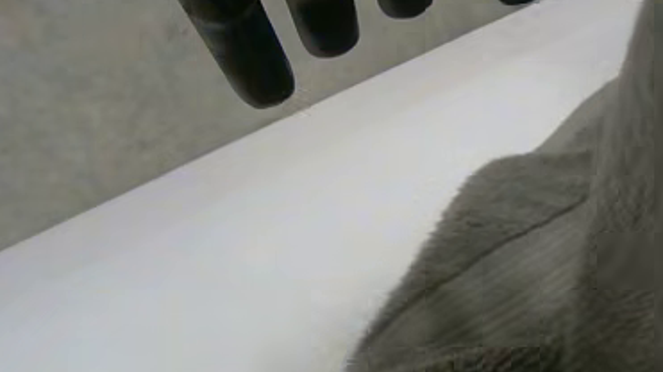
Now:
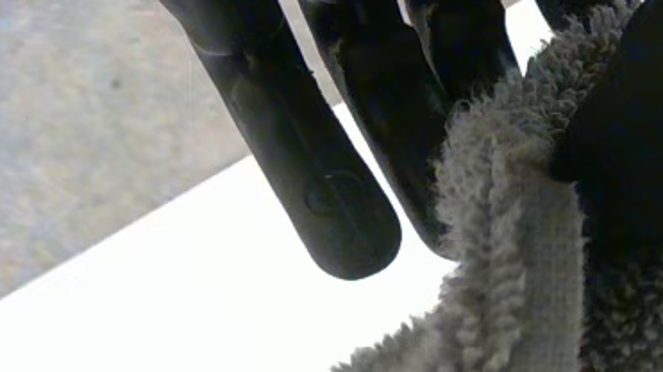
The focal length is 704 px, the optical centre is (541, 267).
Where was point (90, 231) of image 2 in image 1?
[133, 174]
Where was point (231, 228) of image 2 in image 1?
[275, 176]
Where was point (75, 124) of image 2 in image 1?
[130, 68]
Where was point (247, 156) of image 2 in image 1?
[289, 115]
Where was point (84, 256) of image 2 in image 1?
[127, 196]
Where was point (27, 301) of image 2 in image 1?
[71, 233]
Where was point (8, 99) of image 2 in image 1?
[69, 38]
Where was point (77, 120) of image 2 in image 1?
[132, 65]
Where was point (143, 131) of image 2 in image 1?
[193, 82]
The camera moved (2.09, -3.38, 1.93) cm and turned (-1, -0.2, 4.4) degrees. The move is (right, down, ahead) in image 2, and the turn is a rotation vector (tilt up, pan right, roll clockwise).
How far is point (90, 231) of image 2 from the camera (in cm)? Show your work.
In image 1: (133, 174)
Lens distortion: small
Corrected for the turn = (133, 174) rotated by (1, 0.2, -4.4) degrees = (129, 193)
Parallax in x = 129 - 90 = 39 px
Pixels from centre = 129 - 541 = -412 px
Depth = (focal length * move right - pixels from centre * move ahead) / parallax = (704 * 2.09 - (-412) * 1.93) / 39 = (1471.36 - (-795.16)) / 39 = 2266.52 / 39 = 58.1 cm
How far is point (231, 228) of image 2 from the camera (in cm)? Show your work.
In image 1: (275, 176)
Lens distortion: small
Corrected for the turn = (275, 176) rotated by (1, 0.2, -4.4) degrees = (271, 184)
Parallax in y = 184 - 228 = -44 px
Pixels from centre = 184 - 267 = -83 px
Depth = (focal length * move down - pixels from centre * move ahead) / parallax = (704 * (-3.38) - (-83) * 1.93) / (-44) = (-2379.52 - (-160.19)) / (-44) = -2219.33 / (-44) = 50.4 cm
